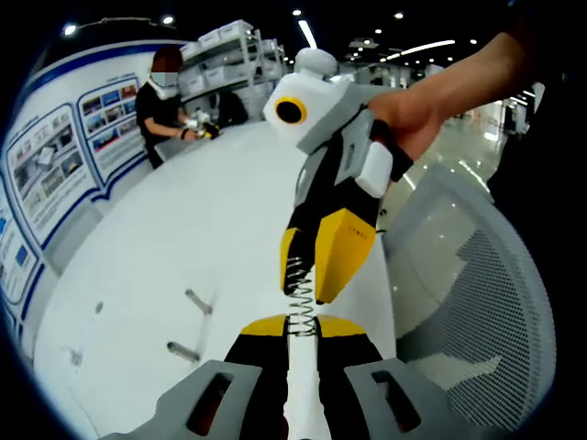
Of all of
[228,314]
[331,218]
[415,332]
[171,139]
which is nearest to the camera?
[331,218]

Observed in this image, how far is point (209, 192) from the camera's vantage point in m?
0.548

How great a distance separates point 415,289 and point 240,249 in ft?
0.978

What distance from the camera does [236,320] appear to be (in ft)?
0.784

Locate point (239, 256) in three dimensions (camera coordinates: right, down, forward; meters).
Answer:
(-0.101, 0.057, 0.332)

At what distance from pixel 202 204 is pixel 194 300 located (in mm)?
339

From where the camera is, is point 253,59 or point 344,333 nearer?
point 344,333

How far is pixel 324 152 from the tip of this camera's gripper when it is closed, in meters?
0.125

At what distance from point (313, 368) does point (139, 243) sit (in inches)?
20.24

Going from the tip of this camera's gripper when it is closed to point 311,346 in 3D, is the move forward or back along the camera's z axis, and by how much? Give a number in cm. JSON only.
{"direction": "forward", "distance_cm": 8.6}

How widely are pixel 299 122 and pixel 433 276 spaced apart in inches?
9.68

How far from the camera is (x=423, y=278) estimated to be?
224 mm

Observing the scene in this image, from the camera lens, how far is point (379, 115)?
0.126 m

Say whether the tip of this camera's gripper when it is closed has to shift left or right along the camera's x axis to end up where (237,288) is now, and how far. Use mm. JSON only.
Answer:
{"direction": "left", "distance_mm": 96}

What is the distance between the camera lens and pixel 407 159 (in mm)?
148

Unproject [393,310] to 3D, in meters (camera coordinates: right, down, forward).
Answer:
(0.135, 0.120, 0.229)

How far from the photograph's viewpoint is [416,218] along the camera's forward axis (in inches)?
10.17

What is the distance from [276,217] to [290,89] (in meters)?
0.297

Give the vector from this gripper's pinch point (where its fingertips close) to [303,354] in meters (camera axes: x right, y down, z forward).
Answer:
(0.004, 0.097, 0.080)

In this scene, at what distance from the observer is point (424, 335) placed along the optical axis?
180 mm

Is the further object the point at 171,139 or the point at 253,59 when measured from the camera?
the point at 253,59

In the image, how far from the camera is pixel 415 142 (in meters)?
0.147

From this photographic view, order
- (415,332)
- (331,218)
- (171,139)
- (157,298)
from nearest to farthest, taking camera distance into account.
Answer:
1. (331,218)
2. (415,332)
3. (157,298)
4. (171,139)

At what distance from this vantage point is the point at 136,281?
302 mm

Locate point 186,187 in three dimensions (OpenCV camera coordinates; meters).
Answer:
(-0.398, -0.133, 0.613)

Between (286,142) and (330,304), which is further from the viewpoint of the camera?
(286,142)

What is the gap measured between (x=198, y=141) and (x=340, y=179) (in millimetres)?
1583
